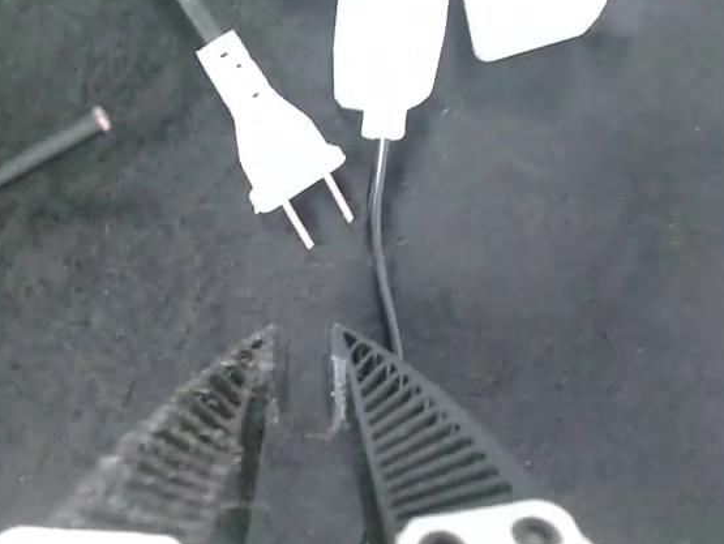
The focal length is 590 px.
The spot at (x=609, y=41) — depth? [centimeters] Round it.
Approx. 17 centimeters.
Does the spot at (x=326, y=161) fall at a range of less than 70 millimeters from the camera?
No.
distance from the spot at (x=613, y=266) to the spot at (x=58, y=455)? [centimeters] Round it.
Approx. 16 centimeters.
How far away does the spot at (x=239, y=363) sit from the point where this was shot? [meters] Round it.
Approx. 0.12 meters.
